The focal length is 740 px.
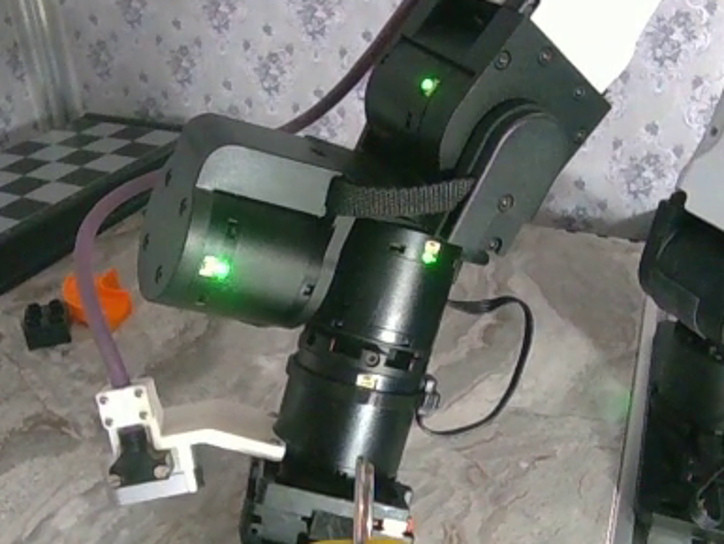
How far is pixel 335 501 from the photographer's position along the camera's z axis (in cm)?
27.2

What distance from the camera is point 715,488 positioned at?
0.406 m

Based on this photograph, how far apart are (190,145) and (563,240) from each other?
19.44 inches

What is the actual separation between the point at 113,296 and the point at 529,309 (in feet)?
1.077

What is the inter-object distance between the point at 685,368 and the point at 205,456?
0.292 meters

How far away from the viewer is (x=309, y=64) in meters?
0.812

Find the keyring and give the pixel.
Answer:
(358, 518)

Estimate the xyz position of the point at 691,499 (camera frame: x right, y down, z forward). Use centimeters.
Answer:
(18.0, 12.5, 40.0)

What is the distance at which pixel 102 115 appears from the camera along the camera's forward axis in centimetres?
89.3

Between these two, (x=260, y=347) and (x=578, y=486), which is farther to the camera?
(x=260, y=347)

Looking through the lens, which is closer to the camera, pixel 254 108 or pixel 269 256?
pixel 269 256

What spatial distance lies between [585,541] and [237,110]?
643 millimetres

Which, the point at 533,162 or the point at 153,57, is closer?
the point at 533,162

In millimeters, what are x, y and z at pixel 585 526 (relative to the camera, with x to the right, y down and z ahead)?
(123, 140, 401)

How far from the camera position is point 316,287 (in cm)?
26.7

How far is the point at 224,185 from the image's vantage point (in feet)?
0.812

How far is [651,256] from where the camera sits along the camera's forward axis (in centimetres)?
42.2

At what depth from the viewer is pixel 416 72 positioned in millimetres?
277
